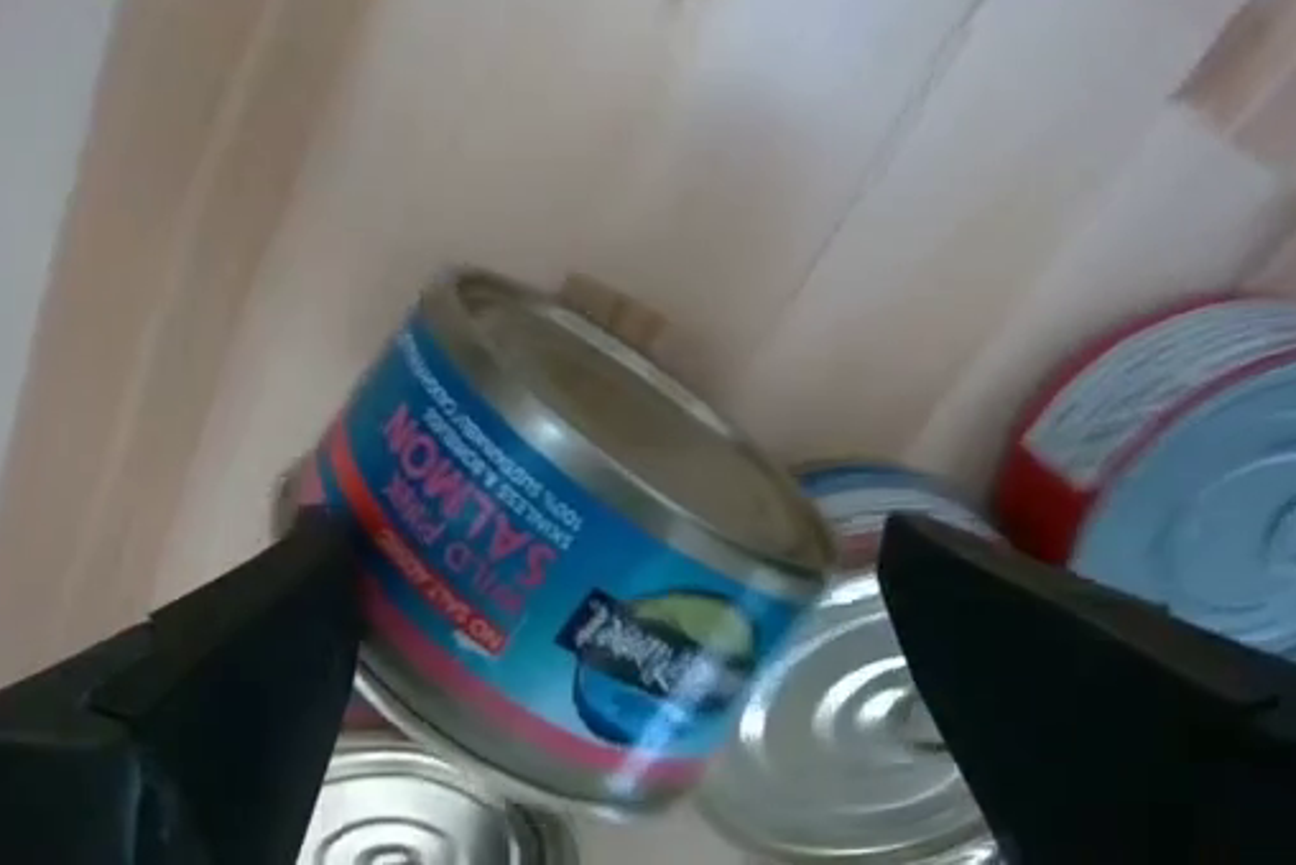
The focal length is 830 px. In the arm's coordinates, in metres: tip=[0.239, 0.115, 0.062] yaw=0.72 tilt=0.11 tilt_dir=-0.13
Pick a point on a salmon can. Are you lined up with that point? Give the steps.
Salmon can: at (600, 554)
Going straight down, the gripper lands at: (631, 550)
Error right in the image ~ -0.006 m
Error up in the image ~ 0.009 m
Image right, in the arm's axes = (cos(yaw), sin(yaw)) = (cos(0.72), sin(0.72)) = (0.752, 0.659)
Image up, in the arm's axes = (-sin(yaw), cos(yaw)) = (-0.659, 0.752)
Move = error right * image right + error up * image up = -0.006 * (0.752, 0.659) + 0.009 * (-0.659, 0.752) = (-0.010, 0.003) m
Target = tip + move = (0.239, 0.115) + (-0.010, 0.003) = (0.229, 0.118) m
Length of the move = sqrt((-0.010)**2 + 0.003**2) = 0.010 m
Lined up (within 0.02 m)? 0.010 < 0.02, so yes
